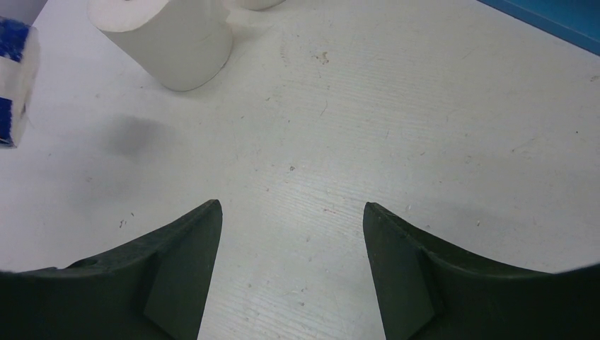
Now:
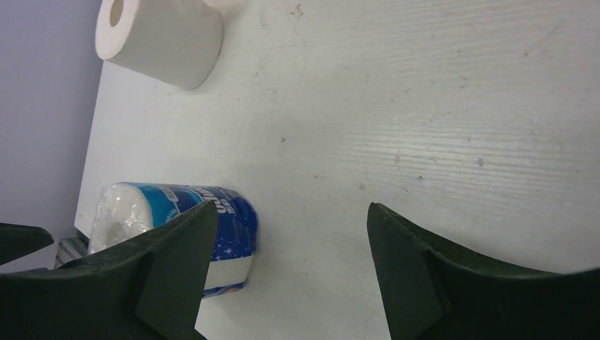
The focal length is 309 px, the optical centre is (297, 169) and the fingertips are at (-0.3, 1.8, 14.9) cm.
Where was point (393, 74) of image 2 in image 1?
[411, 138]
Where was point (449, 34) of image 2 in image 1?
[459, 120]
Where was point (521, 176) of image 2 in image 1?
[507, 238]
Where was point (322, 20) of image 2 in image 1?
[348, 73]
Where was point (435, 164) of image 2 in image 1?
[441, 218]
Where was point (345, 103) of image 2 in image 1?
[363, 150]
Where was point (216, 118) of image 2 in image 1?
[208, 129]
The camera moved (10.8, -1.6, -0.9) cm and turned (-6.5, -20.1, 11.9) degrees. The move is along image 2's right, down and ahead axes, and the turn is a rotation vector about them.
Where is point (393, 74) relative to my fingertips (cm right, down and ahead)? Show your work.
In image 1: (411, 138)
Lens distortion: small
Without the rotation = (411, 138) rotated by (6.5, 20.1, -11.9) degrees = (548, 48)
Parallax in x = 548 - 393 = 155 px
Pixels from centre = 548 - 297 = 251 px
Depth = (focal length · move right - pixels from centre · move ahead) / parallax = (309 · 10.8 - 251 · (-0.9)) / 155 = (3337.2 - (-225.9)) / 155 = 3563.1 / 155 = 23.0 cm
Right of the camera = (x - centre x) · depth / focal length = (393 - 297) · 23.0 / 309 = 7.1 cm
Down from the camera = (y - centre y) · depth / focal length = (74 - 169) · 23.0 / 309 = -7.1 cm
Offset = (right, down, depth) - fingertips = (7.1, -7.1, 23.0) - (-0.3, 1.8, 14.9) = (7.4, -8.9, 8.1) cm
Is that point where the fingertips would close? no
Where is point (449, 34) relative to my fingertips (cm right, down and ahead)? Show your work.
In image 1: (459, 120)
Lens distortion: small
Without the rotation = (459, 120) rotated by (6.5, 20.1, -11.9) degrees = (622, 3)
Parallax in x = 622 - 449 = 173 px
Pixels from centre = 622 - 297 = 325 px
Depth = (focal length · move right - pixels from centre · move ahead) / parallax = (309 · 10.8 - 325 · (-0.9)) / 173 = (3337.2 - (-292.5)) / 173 = 3629.7 / 173 = 21.0 cm
Right of the camera ≈ 10.5 cm
Down from the camera ≈ -9.3 cm
Offset = (right, down, depth) - fingertips = (10.5, -9.3, 21.0) - (-0.3, 1.8, 14.9) = (10.8, -11.1, 6.1) cm
Is that point where the fingertips would close? no
